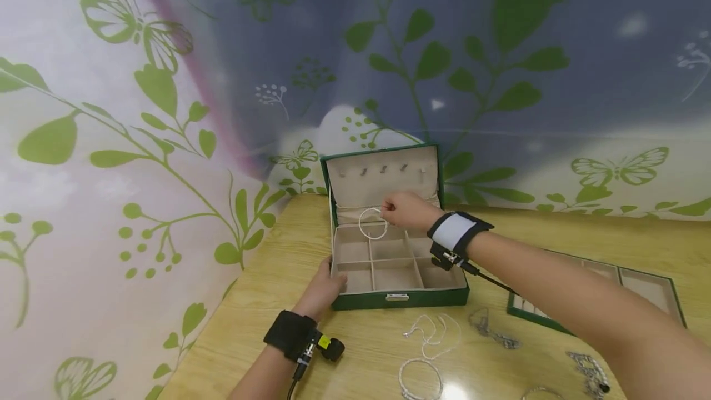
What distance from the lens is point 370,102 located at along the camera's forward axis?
507 millimetres

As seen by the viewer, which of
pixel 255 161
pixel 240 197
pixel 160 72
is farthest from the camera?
pixel 255 161

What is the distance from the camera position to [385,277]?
528 mm

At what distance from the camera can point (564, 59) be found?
379mm

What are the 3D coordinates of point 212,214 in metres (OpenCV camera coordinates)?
(-0.253, 0.029, 0.496)

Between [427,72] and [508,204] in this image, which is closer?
[427,72]

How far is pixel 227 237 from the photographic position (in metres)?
0.528

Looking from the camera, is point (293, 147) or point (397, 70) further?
point (293, 147)

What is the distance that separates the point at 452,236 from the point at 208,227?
40.2cm

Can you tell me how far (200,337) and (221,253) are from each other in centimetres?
17.0

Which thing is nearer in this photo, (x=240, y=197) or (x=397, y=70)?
(x=397, y=70)

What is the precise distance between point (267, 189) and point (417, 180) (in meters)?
0.335

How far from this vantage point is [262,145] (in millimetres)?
604

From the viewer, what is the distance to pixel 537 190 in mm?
540

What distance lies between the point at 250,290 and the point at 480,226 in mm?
452

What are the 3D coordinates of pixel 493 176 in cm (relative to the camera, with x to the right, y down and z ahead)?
(27.1, -5.2, 54.8)

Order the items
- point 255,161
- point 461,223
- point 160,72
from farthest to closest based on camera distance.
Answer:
point 255,161
point 160,72
point 461,223

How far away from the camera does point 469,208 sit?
628 mm

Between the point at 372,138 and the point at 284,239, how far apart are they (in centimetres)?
33.3

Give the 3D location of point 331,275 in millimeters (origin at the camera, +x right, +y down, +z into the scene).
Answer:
(-42, 146, 487)

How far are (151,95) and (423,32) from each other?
41.6cm

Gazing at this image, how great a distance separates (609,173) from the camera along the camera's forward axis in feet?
1.521

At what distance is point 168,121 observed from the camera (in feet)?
1.467
